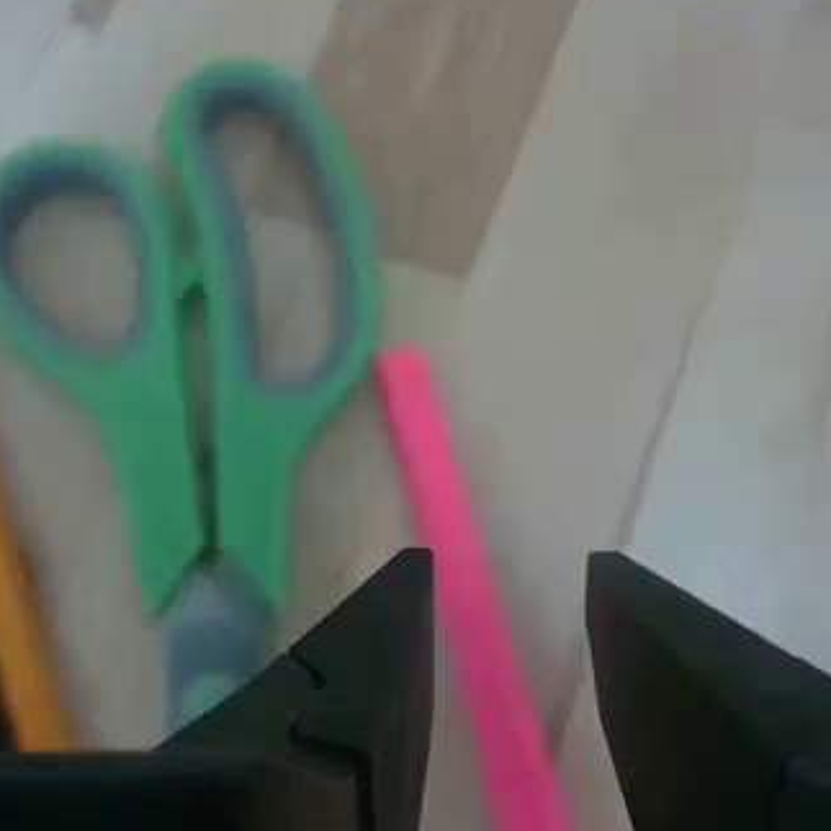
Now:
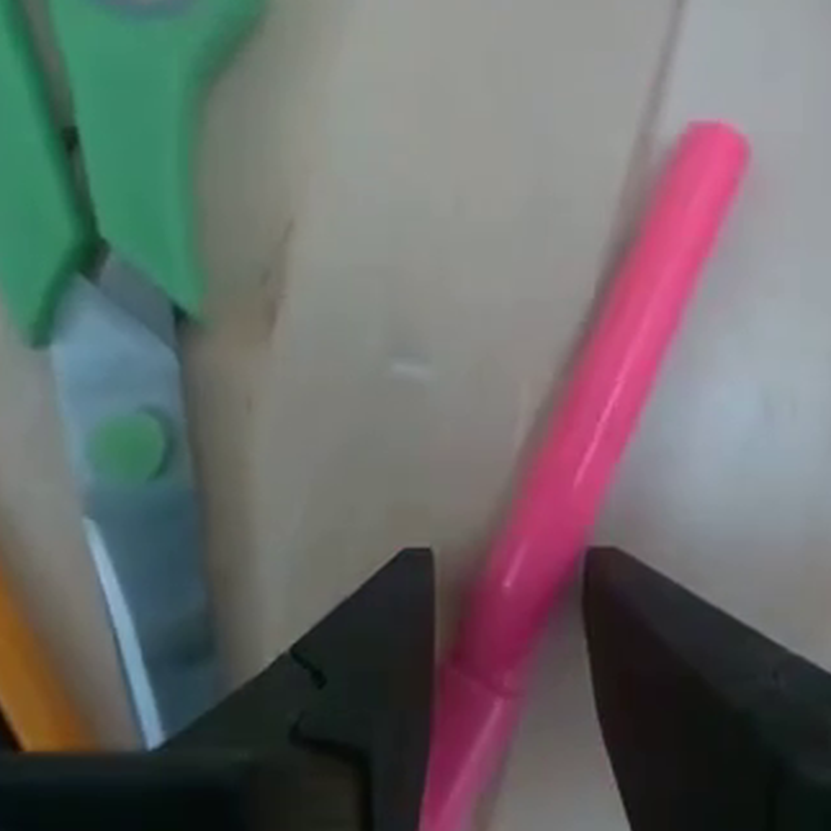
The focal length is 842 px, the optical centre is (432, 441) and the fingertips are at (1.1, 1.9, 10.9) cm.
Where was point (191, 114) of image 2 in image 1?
[300, 462]
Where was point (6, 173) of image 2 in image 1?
[159, 485]
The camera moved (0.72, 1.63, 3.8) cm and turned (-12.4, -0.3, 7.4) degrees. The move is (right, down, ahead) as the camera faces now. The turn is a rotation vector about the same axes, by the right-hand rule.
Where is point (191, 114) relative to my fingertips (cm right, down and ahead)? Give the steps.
Same point in image 1: (300, 462)
Lens distortion: small
Corrected for the turn = (300, 462) rotated by (12.4, 0.3, -7.4) degrees = (294, 295)
Disparity in y = 295 - 114 = 181 px
Pixels from centre = 295 - 441 = -146 px
Depth = (focal length * move down - pixels from centre * move ahead) / disparity = (842 * 1.63 - (-146) * 3.8) / 181 = (1372.46 - (-554.8)) / 181 = 1927.26 / 181 = 10.6 cm
Right of the camera = (x - centre x) * depth / focal length = (191 - 432) * 10.6 / 842 = -3.0 cm
Down from the camera = (y - centre y) * depth / focal length = (114 - 441) * 10.6 / 842 = -4.1 cm
Offset = (right, down, depth) - fingertips = (-3.0, -4.1, 10.6) - (1.1, 1.9, 10.9) = (-4.1, -6.0, -0.3) cm
If I closed now, would that point be between the fingertips? no
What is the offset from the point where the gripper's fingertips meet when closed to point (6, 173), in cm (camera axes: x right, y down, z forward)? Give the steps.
Same point in image 1: (159, 485)
Lens distortion: small
Corrected for the turn = (159, 485) rotated by (12.4, 0.3, -7.4) degrees = (158, 337)
Disparity in y = 337 - 173 = 164 px
Pixels from centre = 337 - 441 = -104 px
Depth = (focal length * move down - pixels from centre * move ahead) / disparity = (842 * 1.63 - (-104) * 3.8) / 164 = (1372.46 - (-395.2)) / 164 = 1767.66 / 164 = 10.8 cm
Right of the camera = (x - centre x) * depth / focal length = (6 - 432) * 10.8 / 842 = -5.5 cm
Down from the camera = (y - centre y) * depth / focal length = (173 - 441) * 10.8 / 842 = -3.4 cm
Offset = (right, down, depth) - fingertips = (-5.5, -3.4, 10.8) - (1.1, 1.9, 10.9) = (-6.6, -5.3, -0.1) cm
If I closed now, would that point be between the fingertips? no
